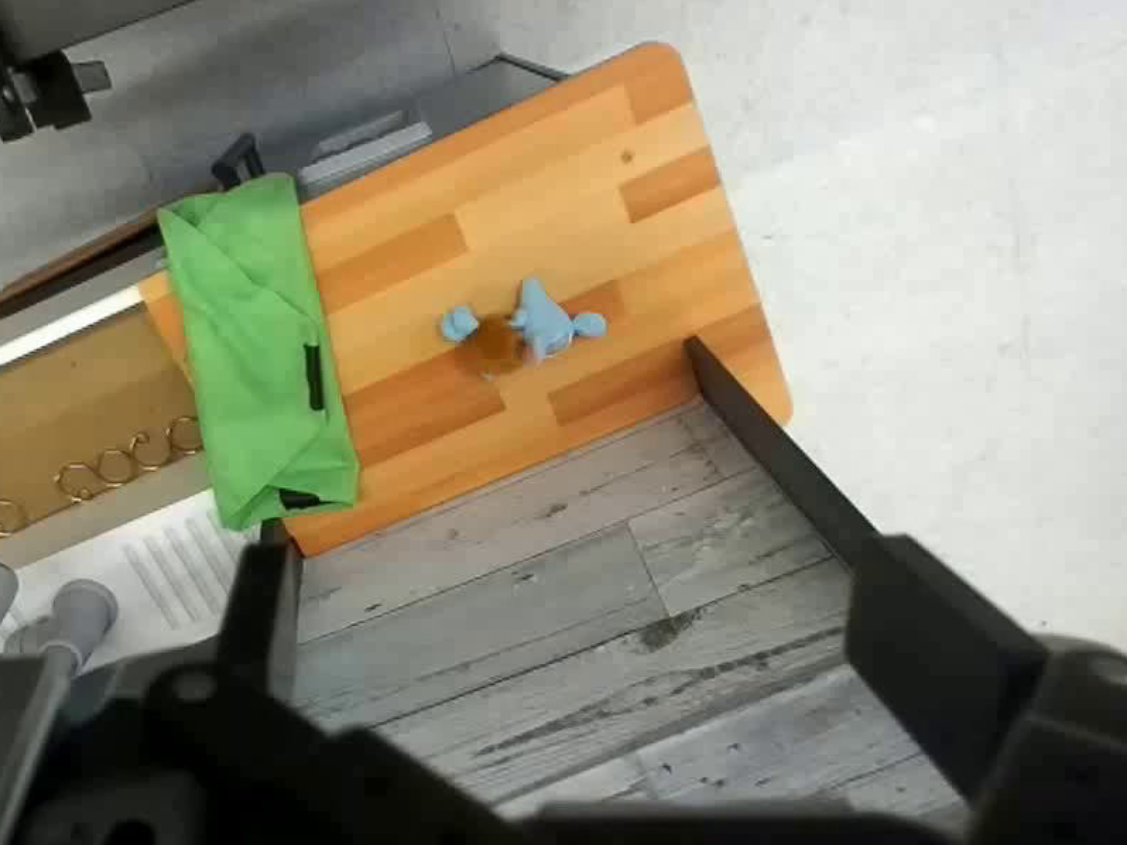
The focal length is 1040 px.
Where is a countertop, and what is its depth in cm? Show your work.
Position in the image: (551, 222)
Edges: (333, 341), (735, 227)
Span in pixels = sqrt((735 - 333)**2 + (341 - 227)**2) = 418 px
Physical span ~ 28.8 cm
Distance = focal length * physical span / span in pixels = 1040 * 28.8 / 418 = 71.7 cm
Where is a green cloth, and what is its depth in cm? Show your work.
Position in the image: (253, 346)
Edges: (222, 192), (294, 514)
Span in pixels = sqrt((294 - 222)**2 + (514 - 192)**2) = 330 px
Physical span ~ 23.7 cm
Distance = focal length * physical span / span in pixels = 1040 * 23.7 / 330 = 74.7 cm
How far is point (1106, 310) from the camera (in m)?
1.293
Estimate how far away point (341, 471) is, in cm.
76.6
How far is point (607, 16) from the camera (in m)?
1.186
